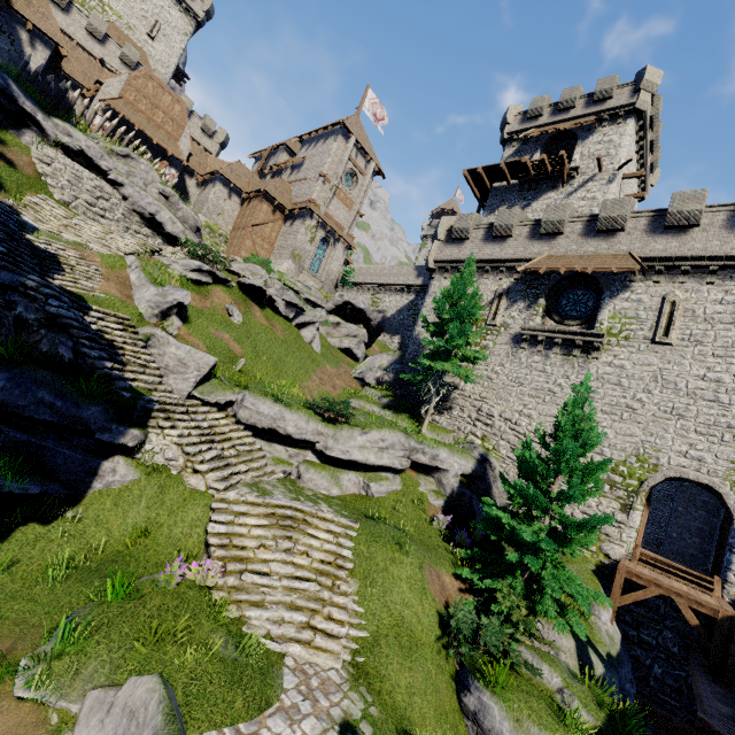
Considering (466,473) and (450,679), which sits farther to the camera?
(466,473)

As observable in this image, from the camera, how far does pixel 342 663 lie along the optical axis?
26.2 ft

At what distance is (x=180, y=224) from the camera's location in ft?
77.5

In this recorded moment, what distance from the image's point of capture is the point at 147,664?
19.5 feet

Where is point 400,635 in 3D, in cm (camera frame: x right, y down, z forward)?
(78, 642, 880)

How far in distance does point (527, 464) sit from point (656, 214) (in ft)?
54.2

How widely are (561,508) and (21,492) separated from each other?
568 inches

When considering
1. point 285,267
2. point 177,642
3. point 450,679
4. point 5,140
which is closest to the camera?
point 177,642

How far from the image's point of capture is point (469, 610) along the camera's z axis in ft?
32.2

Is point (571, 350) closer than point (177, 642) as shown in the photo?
No

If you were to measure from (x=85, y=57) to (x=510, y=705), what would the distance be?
44.5m

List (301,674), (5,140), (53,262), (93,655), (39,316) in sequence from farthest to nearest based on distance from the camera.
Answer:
(5,140) > (53,262) > (39,316) > (301,674) > (93,655)

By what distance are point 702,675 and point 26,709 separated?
16806 millimetres

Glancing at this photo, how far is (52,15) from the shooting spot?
2405cm

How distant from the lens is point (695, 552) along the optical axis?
20.1 m

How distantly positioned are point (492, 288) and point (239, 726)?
23.2 metres

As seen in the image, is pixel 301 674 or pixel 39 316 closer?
pixel 301 674

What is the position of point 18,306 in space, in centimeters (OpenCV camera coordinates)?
(-912, -161, 962)

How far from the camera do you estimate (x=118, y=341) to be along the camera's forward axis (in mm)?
12211

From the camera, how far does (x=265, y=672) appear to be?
6.91 m

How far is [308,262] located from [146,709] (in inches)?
1308

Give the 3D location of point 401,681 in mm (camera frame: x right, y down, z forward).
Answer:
(727, 6744, 7891)

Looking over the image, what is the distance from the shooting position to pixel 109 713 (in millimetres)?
4844
